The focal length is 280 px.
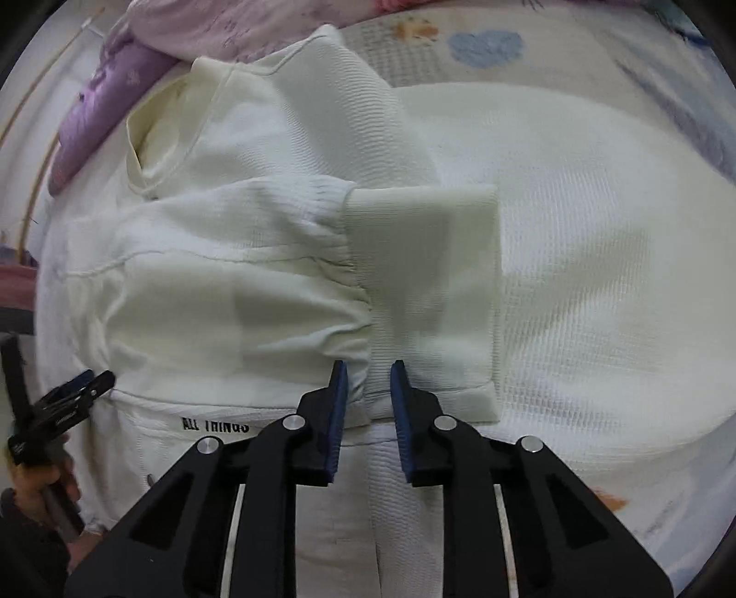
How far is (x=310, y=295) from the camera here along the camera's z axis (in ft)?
0.44

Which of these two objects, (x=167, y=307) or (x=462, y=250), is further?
(x=167, y=307)

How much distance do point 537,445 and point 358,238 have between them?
0.361 feet

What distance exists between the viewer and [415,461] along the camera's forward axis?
0.07 meters

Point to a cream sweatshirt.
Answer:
(575, 276)

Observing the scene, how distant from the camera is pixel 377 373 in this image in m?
0.13

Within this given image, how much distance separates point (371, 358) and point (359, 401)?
0.02 meters

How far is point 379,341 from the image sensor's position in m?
0.14

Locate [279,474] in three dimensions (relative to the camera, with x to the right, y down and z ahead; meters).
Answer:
(-0.022, 0.045, 0.061)

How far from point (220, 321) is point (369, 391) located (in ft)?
0.30

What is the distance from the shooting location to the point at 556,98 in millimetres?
141

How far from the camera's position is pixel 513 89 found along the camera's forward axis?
0.15m

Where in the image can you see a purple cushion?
(100,106)

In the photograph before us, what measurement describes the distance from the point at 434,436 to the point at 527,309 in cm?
9.3

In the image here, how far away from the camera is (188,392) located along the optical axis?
0.15m

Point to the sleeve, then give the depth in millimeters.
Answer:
(230, 299), 142 millimeters

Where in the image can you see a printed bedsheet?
(482, 46)

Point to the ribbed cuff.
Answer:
[428,285]

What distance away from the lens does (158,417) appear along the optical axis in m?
0.16

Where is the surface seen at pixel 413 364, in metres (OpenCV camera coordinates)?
(0.022, 0.030, 0.128)

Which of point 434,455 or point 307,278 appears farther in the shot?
point 307,278
